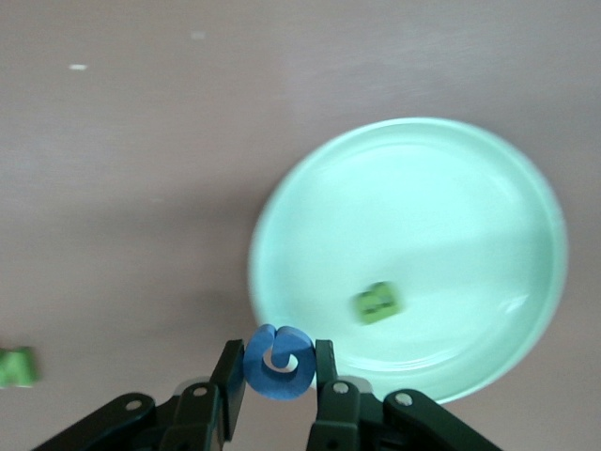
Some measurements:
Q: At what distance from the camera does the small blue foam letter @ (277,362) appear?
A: 150 millimeters
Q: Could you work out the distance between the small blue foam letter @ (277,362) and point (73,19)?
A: 243 millimeters
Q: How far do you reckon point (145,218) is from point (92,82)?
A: 95 millimeters
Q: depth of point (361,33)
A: 226 millimeters
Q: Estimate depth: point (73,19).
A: 227 millimeters
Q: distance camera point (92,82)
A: 235 millimeters
